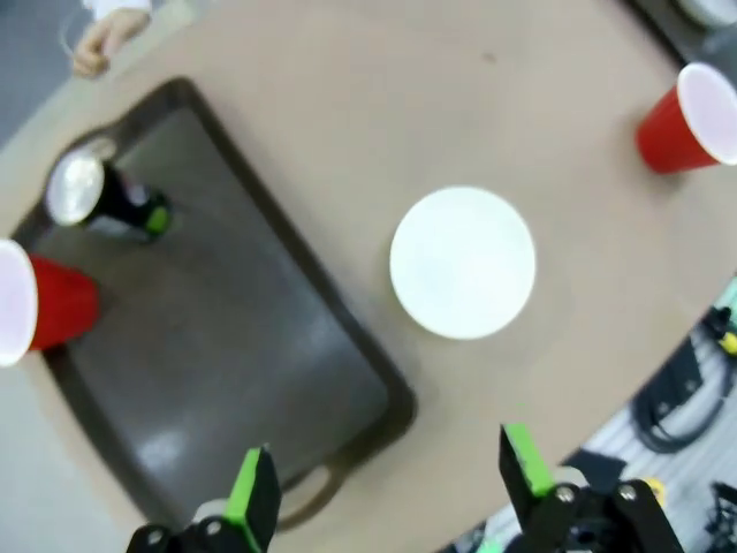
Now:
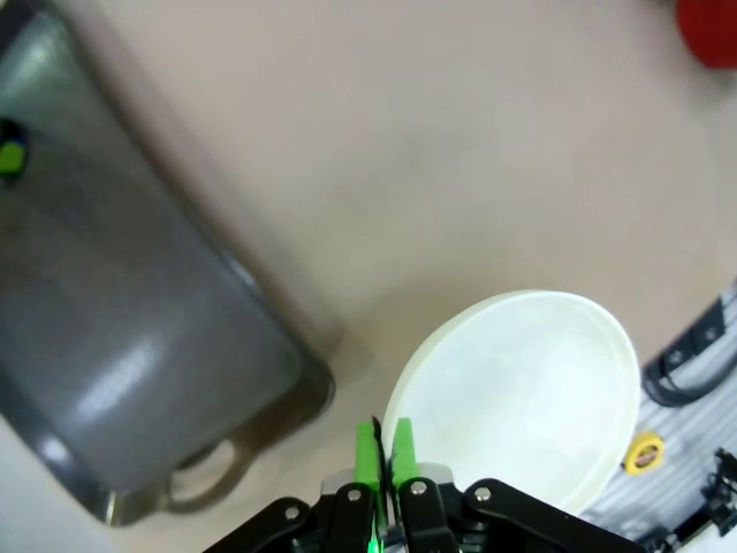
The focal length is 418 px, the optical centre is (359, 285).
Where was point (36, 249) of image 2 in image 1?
[174, 296]
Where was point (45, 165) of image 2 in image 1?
[189, 235]
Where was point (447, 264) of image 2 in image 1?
hidden
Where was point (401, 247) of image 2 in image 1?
hidden
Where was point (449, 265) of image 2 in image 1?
hidden
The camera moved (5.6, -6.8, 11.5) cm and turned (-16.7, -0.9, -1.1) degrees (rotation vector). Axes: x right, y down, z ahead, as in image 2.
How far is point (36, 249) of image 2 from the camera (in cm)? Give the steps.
Match in image 1: (174, 296)
Lens distortion: too large to triangulate
Depth by eye ≈ 21.5 cm
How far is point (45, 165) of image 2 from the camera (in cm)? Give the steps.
Match in image 1: (189, 235)
Lens distortion: too large to triangulate
Depth by eye ≈ 20.3 cm
